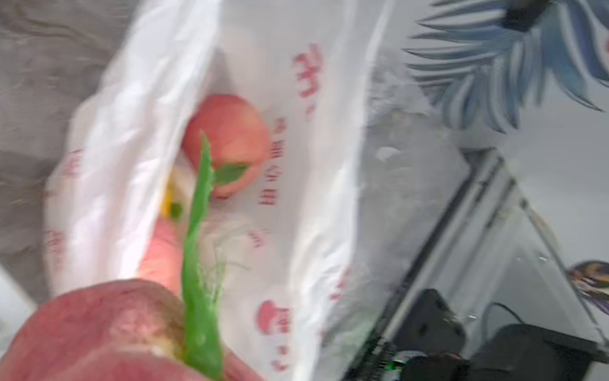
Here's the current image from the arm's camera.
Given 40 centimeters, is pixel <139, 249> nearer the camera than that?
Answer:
Yes
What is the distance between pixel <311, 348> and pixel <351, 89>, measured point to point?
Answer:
Around 12.0 centimeters
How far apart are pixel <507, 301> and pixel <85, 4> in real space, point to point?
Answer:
Around 53.5 centimeters
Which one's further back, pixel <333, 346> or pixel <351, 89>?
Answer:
Pixel <333, 346>
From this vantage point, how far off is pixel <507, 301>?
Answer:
Around 64.2 centimeters
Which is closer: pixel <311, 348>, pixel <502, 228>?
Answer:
Pixel <311, 348>
